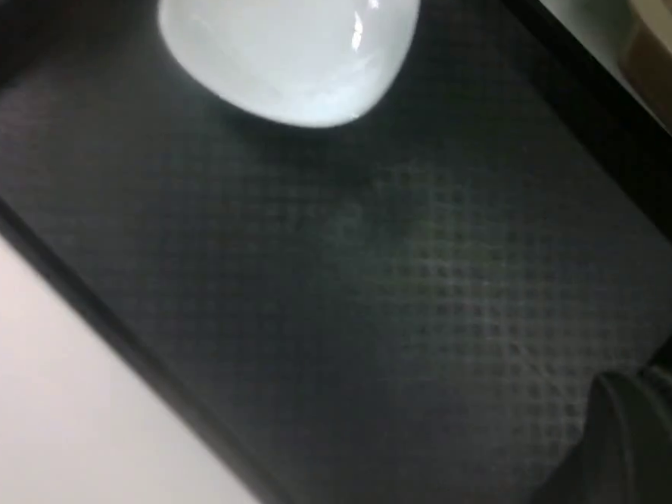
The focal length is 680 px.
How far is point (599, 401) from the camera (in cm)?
10.2
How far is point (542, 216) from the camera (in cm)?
39.3
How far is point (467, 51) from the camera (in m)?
0.41
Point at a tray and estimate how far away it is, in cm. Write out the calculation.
Location: (371, 285)
Edge pixels: (147, 379), (534, 0)
Apparent size = √((534 - 147)² + (379 - 0)²) = 542 px
Physical size ≈ 30.1 cm
Distance = focal length × physical size / apparent size = 680 × 30.1 / 542 = 37.8 cm
